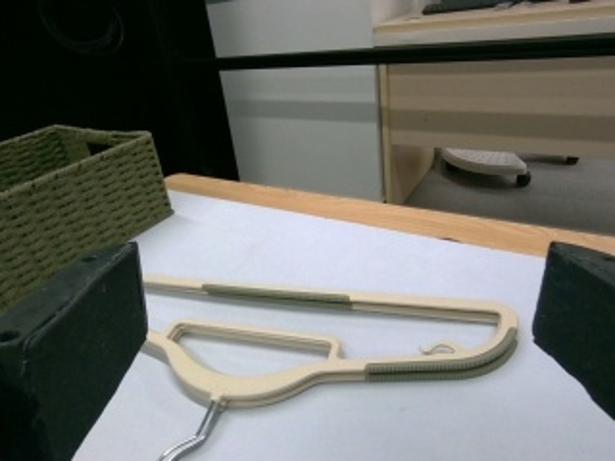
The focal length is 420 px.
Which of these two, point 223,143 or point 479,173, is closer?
point 223,143

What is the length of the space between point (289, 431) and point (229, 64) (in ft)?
4.244

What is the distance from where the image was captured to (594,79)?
1.169m

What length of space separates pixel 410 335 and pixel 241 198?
0.396m

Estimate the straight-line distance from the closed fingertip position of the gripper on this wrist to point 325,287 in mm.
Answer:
300

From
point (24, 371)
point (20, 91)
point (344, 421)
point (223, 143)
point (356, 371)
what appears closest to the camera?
point (24, 371)

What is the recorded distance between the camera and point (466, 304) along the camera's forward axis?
355mm

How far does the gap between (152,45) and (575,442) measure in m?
1.452

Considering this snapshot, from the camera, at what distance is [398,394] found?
0.296 meters

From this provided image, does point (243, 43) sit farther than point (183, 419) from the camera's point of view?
Yes

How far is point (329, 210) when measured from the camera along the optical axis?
0.595m

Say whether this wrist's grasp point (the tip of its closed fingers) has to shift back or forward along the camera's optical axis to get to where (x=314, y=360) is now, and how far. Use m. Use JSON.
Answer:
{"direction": "forward", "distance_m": 0.221}

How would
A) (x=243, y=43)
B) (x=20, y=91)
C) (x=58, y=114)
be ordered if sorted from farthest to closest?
(x=243, y=43) → (x=58, y=114) → (x=20, y=91)

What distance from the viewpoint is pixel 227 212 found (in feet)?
1.932

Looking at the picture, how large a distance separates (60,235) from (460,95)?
129.4 cm

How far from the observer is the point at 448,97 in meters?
1.412

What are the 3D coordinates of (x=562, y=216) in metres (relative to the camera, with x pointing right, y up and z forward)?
(0.959, 0.054, 1.579)

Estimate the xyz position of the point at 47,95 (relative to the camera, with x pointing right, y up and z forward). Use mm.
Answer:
(-713, 371, 1124)

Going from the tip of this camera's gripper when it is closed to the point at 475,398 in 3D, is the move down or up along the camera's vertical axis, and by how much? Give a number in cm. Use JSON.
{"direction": "down", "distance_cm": 10.8}

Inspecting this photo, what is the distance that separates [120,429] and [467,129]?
1412mm

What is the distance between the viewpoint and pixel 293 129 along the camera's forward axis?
5.709 feet

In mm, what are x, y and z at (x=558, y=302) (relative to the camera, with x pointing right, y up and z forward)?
(52, -15, 87)

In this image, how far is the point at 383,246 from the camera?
461 mm

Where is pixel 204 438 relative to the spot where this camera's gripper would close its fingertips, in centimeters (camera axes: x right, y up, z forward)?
(-7.8, -13.7, 17.2)

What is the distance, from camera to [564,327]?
8.6cm

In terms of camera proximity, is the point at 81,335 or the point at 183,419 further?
the point at 183,419

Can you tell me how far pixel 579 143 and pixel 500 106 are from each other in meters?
0.254
